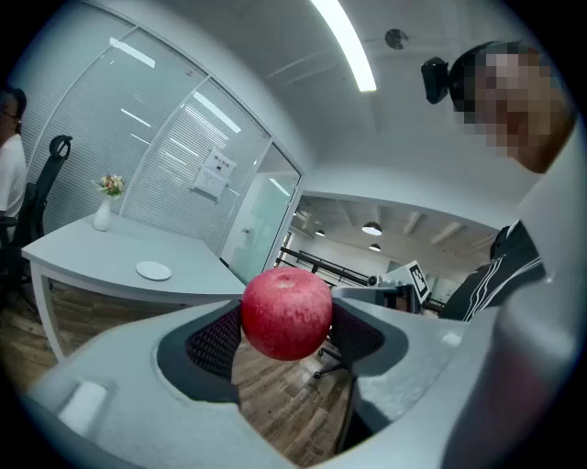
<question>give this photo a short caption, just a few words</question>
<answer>gripper holding a red apple in an office</answer>
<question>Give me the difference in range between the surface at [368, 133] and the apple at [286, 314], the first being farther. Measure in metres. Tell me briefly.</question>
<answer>Looks like 2.2m.</answer>
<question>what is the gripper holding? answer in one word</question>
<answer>apple</answer>
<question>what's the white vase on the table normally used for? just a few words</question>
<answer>holding flowers</answer>
